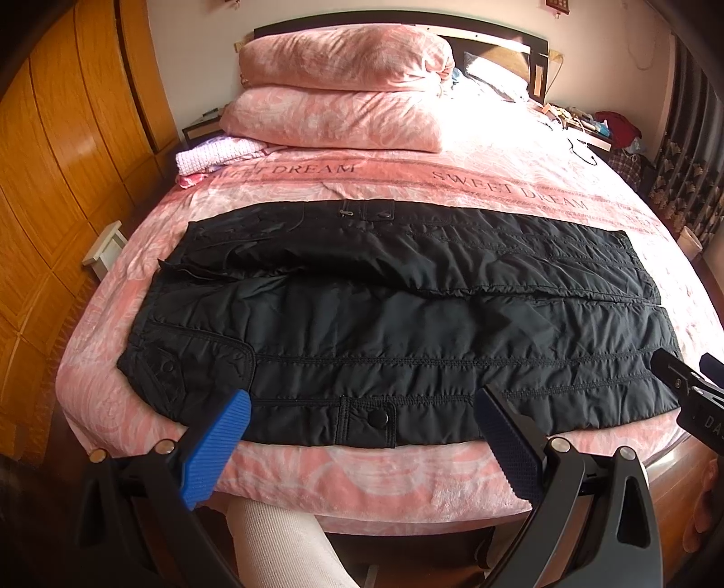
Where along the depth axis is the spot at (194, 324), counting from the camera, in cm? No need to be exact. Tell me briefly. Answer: Seen from the camera, the spot at (194, 324) lies at a depth of 32 centimetres.
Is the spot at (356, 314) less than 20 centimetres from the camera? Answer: No.
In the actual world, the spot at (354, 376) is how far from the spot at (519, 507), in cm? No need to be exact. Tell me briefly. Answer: Taking depth into account, the spot at (354, 376) and the spot at (519, 507) are 23 centimetres apart.
